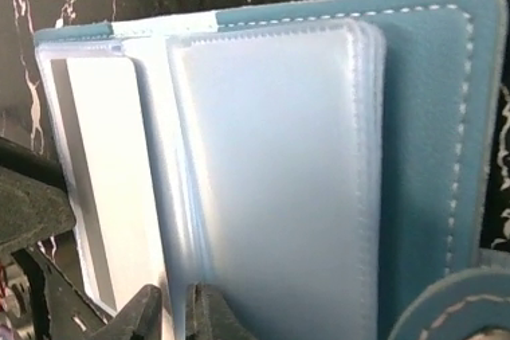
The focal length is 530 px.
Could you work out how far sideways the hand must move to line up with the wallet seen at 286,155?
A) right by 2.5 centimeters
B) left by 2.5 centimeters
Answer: A
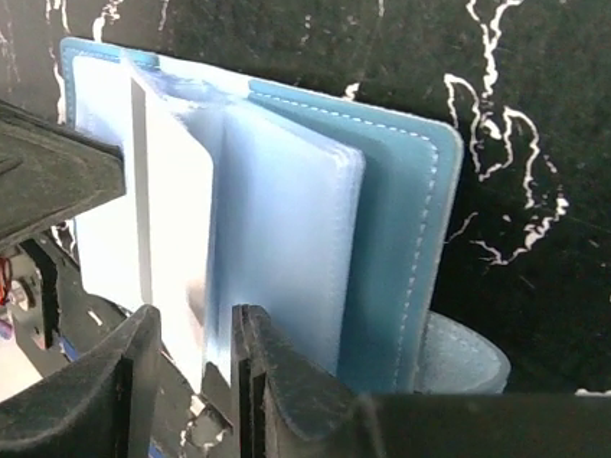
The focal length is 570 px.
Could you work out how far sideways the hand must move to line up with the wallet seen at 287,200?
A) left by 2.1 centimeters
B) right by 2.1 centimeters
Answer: B
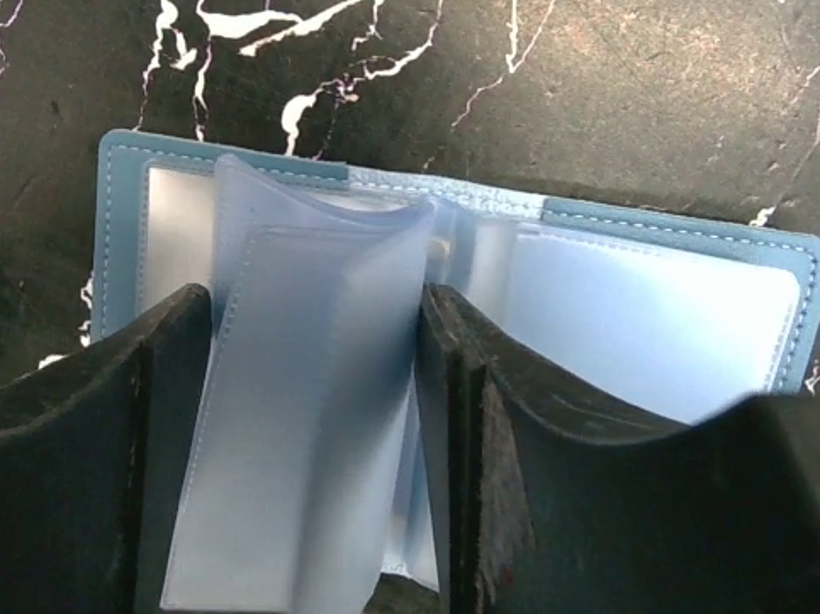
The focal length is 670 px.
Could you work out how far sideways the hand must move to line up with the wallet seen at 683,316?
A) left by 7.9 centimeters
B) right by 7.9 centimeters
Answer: B
